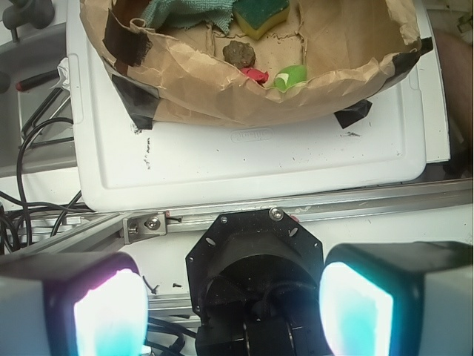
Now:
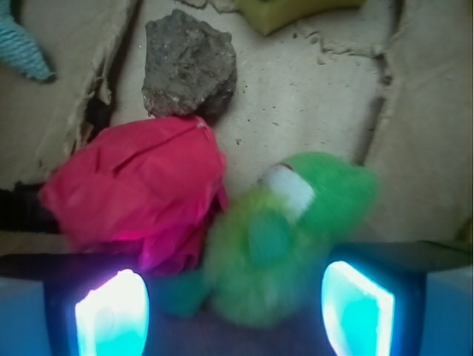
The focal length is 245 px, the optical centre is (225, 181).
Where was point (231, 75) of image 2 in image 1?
[253, 54]
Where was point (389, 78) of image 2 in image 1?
[303, 40]
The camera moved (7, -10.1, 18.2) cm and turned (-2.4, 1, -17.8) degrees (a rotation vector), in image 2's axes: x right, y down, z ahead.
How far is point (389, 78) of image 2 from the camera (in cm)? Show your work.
Same point in image 1: (303, 40)
Lens distortion: too large to triangulate
Depth by eye ≈ 9.6 cm
